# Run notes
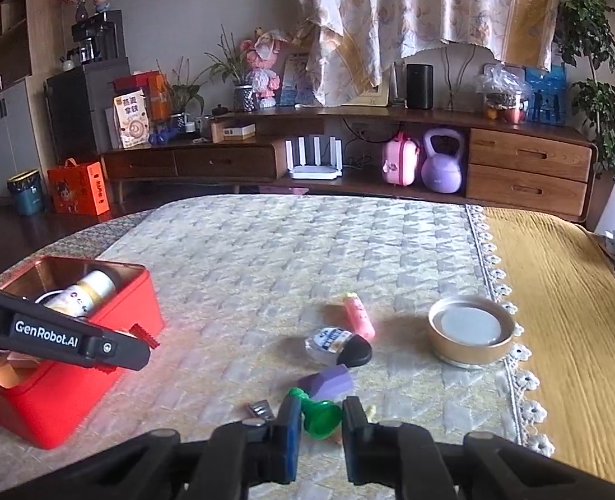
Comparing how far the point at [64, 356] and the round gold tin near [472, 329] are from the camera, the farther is the round gold tin near [472, 329].
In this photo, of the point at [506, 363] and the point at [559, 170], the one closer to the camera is the point at [506, 363].
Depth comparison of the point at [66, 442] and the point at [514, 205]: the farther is the point at [514, 205].
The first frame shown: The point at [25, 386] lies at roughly 22.7 cm from the camera.
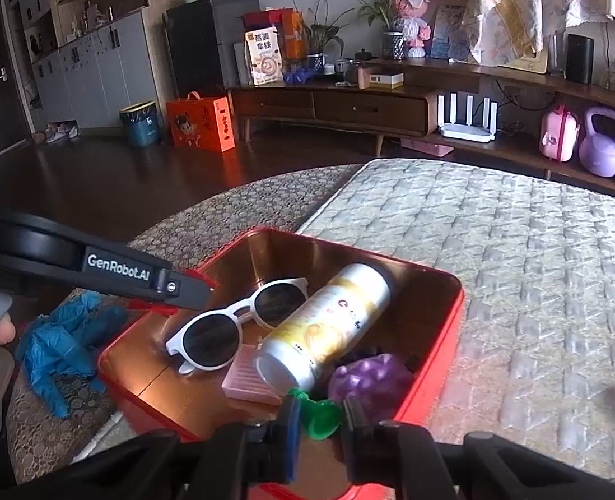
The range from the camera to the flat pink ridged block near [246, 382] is 26.3 cm.
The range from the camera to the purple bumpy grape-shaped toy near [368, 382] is 21.0 cm.
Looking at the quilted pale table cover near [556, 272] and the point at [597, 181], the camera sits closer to the quilted pale table cover near [556, 272].
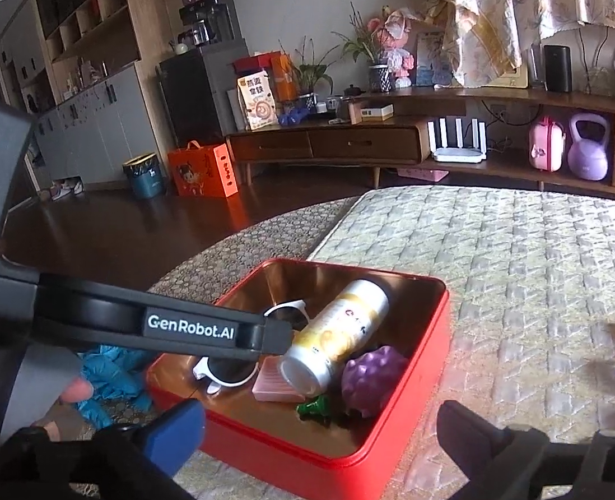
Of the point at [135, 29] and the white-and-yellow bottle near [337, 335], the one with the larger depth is the point at [135, 29].
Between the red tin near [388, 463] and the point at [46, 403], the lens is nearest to the point at [46, 403].
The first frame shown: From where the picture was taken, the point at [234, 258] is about 50.6 cm away.
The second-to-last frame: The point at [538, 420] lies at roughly 22.6 cm from the camera.
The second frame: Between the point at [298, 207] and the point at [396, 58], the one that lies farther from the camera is the point at [396, 58].
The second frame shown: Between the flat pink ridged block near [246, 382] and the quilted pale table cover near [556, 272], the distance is 30.2 cm.
